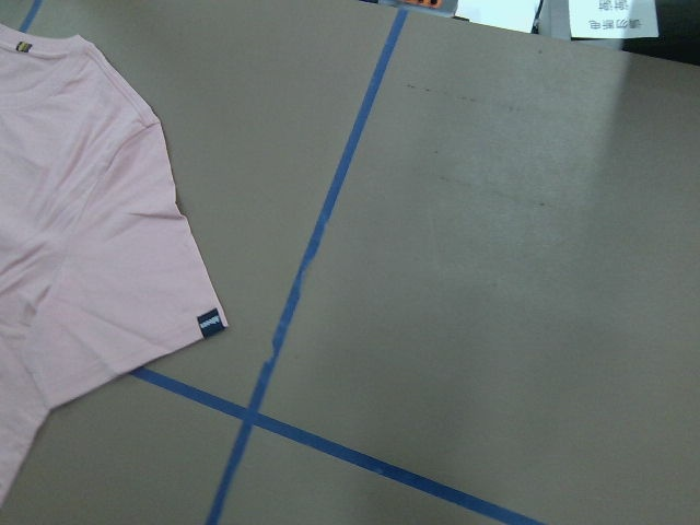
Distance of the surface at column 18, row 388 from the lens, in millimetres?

I'd estimate 452 millimetres.

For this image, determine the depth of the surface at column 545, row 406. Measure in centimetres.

I'd say 38.6 centimetres.

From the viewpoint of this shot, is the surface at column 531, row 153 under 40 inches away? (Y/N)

Y

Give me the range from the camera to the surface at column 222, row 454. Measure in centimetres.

The surface at column 222, row 454 sits about 41.1 centimetres away.

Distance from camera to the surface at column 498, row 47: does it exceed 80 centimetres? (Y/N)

N

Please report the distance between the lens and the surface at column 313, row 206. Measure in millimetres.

I'd say 454 millimetres.

